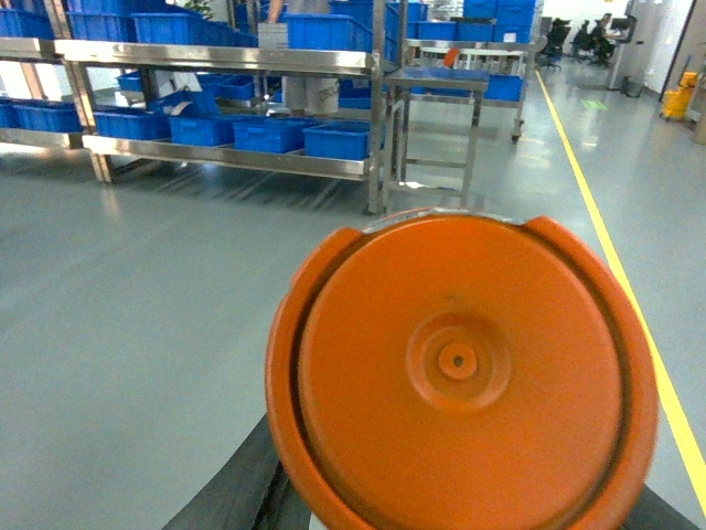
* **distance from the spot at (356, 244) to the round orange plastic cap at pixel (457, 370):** 3 centimeters
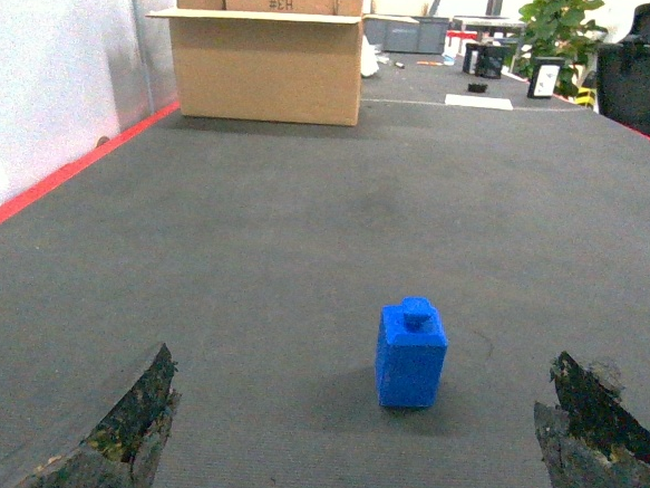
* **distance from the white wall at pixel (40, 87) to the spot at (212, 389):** 69 centimeters
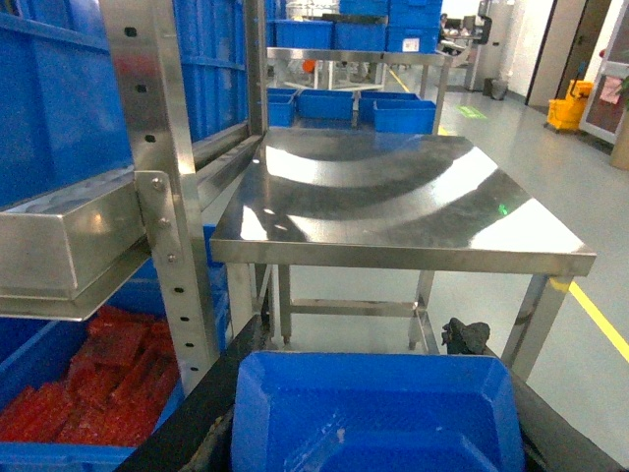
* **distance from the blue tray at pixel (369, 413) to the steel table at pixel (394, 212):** 62 centimeters
